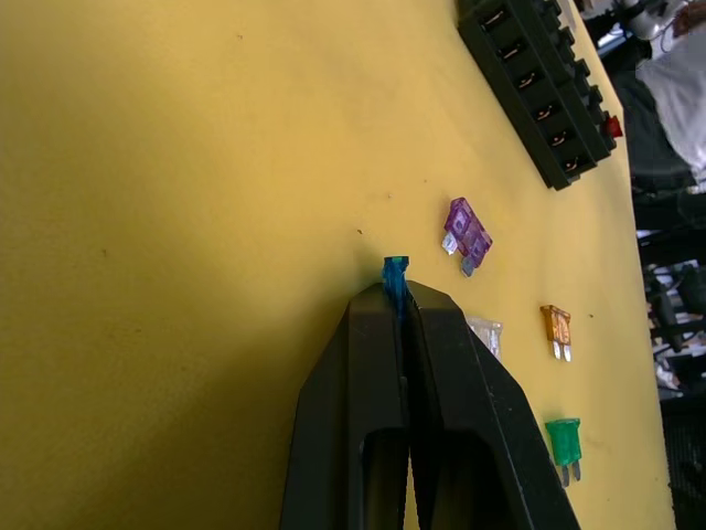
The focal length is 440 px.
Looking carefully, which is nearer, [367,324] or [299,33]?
[367,324]

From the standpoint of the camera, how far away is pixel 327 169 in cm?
10.0

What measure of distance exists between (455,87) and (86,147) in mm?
140

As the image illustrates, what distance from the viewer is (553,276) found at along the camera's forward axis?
0.19 metres

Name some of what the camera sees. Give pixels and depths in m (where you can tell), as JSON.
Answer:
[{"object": "green fuse", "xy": [563, 443], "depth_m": 0.141}, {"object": "teal fuse", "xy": [394, 273], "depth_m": 0.093}, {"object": "amber fuse", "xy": [557, 329], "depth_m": 0.167}, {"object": "purple fuse", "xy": [466, 232], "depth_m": 0.134}, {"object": "grey fuse", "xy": [484, 332]}]

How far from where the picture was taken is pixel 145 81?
7.4 centimetres

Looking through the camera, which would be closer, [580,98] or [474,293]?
[474,293]

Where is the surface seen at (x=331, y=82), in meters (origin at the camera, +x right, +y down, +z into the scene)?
(-0.006, -0.046, 0.111)

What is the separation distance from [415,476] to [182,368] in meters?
0.04

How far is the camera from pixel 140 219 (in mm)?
67

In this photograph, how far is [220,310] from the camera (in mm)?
72

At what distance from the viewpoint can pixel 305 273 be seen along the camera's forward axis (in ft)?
0.28

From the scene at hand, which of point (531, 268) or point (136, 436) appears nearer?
point (136, 436)

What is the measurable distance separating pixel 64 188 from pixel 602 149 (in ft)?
0.72

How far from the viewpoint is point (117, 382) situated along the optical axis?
6.0 centimetres

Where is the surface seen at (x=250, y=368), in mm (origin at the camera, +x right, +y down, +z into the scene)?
(-17, 17, 73)

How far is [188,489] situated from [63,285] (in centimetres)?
3.4

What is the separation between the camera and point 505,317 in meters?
0.14
